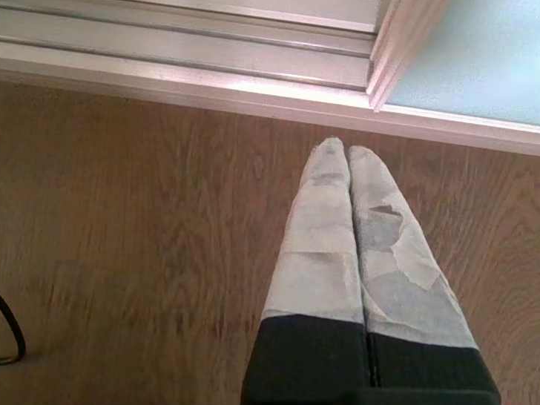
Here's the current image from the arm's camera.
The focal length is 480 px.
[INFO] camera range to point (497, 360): 56.7 cm
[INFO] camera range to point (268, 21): 55.0 cm
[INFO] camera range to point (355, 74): 54.1 cm
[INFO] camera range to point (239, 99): 57.7 cm
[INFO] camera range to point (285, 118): 60.2 cm
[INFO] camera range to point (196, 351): 58.3 cm
